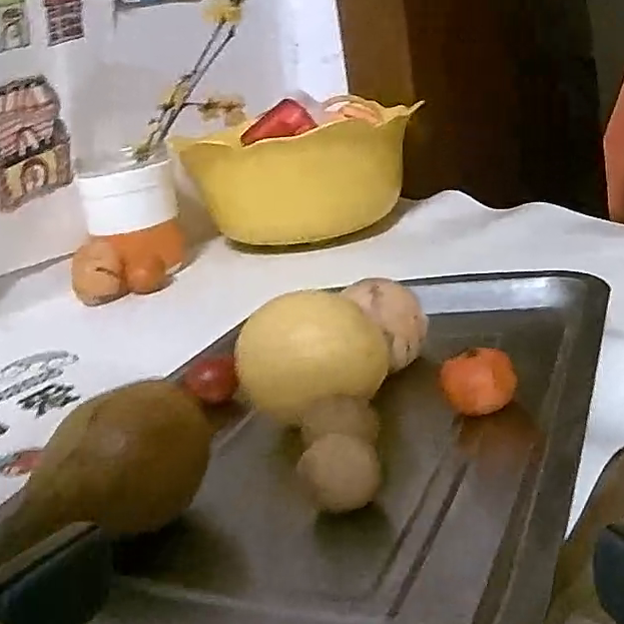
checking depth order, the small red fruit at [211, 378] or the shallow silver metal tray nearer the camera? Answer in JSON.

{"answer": "shallow silver metal tray"}

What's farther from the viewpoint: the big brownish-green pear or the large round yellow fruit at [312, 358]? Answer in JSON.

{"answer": "large round yellow fruit"}

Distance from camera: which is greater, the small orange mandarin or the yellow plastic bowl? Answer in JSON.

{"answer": "yellow plastic bowl"}

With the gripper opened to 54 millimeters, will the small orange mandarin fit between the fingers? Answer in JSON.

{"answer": true}

